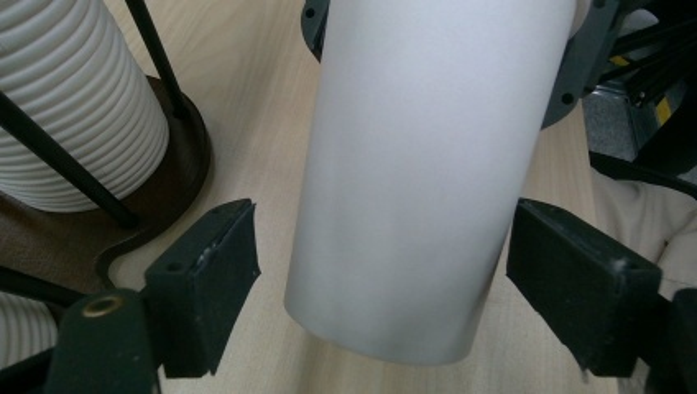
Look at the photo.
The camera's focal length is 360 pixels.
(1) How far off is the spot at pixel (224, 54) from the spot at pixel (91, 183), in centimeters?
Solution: 13.5
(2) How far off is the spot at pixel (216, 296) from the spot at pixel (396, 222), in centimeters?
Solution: 3.9
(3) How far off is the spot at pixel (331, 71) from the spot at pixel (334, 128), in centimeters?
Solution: 1.5
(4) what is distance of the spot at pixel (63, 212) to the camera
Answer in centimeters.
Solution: 15.9
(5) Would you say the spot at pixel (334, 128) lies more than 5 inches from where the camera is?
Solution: No
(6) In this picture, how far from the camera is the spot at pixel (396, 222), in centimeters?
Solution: 7.5
